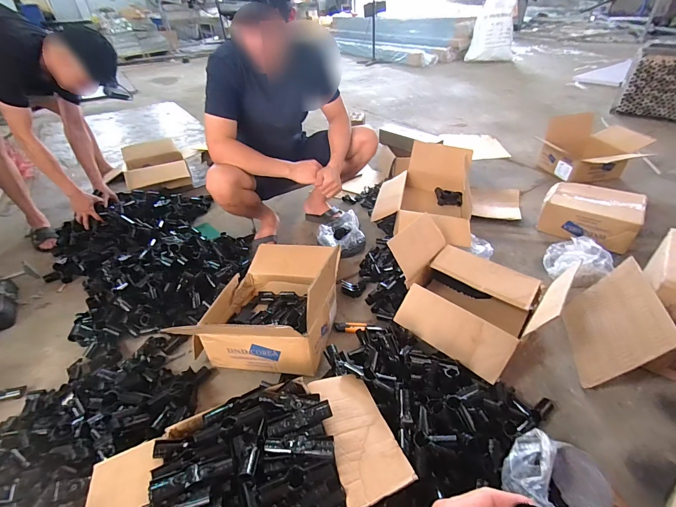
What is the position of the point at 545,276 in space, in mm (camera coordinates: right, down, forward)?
(751, 82, 1190)

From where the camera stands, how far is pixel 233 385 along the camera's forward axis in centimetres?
91.8

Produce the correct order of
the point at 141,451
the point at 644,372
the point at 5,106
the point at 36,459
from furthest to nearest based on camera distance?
the point at 5,106
the point at 644,372
the point at 36,459
the point at 141,451

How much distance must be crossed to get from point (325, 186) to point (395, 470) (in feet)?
2.85

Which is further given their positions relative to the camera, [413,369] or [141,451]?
[413,369]

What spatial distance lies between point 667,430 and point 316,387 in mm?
832

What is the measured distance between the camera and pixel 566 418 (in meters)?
0.81

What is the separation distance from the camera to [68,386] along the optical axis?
893 millimetres

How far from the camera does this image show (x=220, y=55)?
1.04 m

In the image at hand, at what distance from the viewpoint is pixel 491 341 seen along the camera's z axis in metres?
0.87

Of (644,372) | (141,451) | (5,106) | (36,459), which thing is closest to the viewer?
(141,451)

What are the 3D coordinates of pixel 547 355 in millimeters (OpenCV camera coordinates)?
(606, 297, 952)

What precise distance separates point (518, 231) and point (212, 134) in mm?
1318

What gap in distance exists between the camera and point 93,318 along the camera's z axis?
1.06 meters

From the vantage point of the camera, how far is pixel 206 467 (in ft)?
1.95

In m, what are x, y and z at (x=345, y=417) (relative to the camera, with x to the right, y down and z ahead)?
(0.015, 0.353, 0.705)

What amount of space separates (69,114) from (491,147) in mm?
2185

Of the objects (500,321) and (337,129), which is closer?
(500,321)

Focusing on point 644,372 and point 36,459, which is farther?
point 644,372

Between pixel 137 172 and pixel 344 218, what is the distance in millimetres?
1157

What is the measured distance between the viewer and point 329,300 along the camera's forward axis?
98.4 centimetres

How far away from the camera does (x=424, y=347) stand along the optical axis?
927mm

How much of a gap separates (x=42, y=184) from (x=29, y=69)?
806 millimetres
